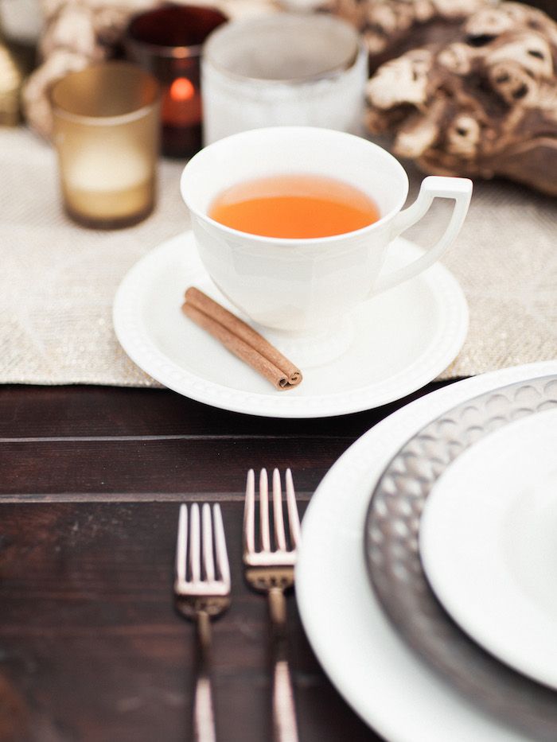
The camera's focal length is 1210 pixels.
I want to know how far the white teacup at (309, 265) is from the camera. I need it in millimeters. Its depth is about 483 millimeters.
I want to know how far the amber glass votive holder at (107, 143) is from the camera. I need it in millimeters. Its depth is about 608 millimeters.
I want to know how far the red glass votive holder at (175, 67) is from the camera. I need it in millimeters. Its depth is about 659 millimeters.
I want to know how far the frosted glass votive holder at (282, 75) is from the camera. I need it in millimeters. Its depth is about 643 millimeters.
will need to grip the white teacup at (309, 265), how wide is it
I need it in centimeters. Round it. That'd be about 10 centimeters.
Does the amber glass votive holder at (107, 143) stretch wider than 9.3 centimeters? no
